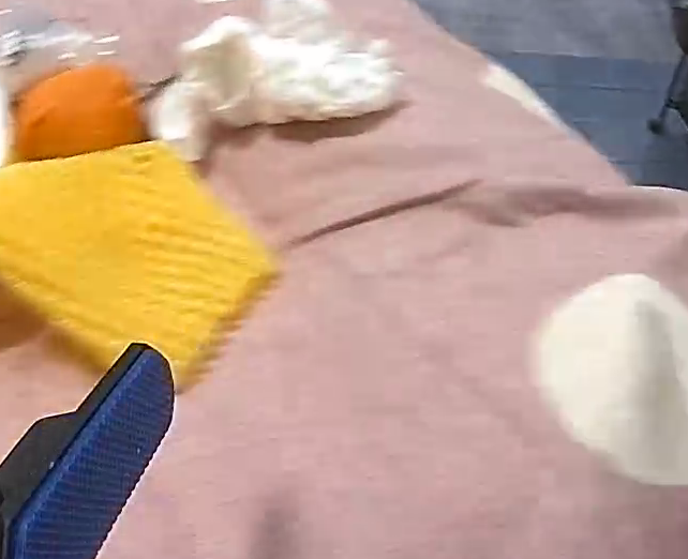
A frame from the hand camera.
**What's the camera's distance to the surface at (x=546, y=381) (cm)? Roughly is fine.**
17

**What is the depth value of the surface at (x=162, y=10) (cm)? Roughly is fine.**
32

**how far away is the surface at (x=406, y=515) from the camera in this shot
I need it in cm. Roughly is fine.**
15

**The surface at (x=531, y=1) or the surface at (x=34, y=316), farther from camera?**
surface at (x=531, y=1)

**The surface at (x=533, y=63) is how far from the camera (cm)? Roughly is fine.**
162

**Tell me the distance from the viewpoint to the surface at (x=107, y=245). I need it in cm. Roughly is fine.**
19

**How far do you reckon the surface at (x=533, y=63) is from the surface at (x=162, y=10) (cm)? Roughly is fine.**
149

**How far is the surface at (x=107, y=245) away from the surface at (x=34, y=316) (cm)? Roughly is fine.**
5

